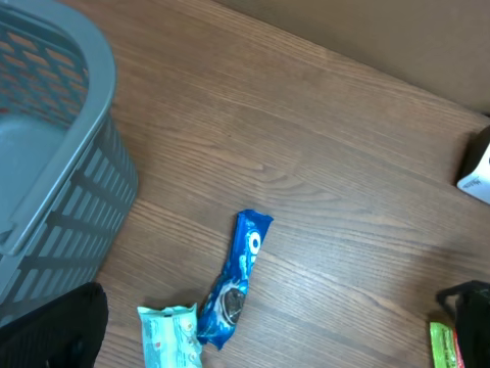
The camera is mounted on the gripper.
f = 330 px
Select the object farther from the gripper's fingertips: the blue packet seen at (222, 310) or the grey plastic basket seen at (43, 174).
the blue packet
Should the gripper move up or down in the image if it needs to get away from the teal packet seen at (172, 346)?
up
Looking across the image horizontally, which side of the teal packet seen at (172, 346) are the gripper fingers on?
right
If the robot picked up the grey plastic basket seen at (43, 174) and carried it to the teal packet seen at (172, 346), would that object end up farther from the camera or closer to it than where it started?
farther
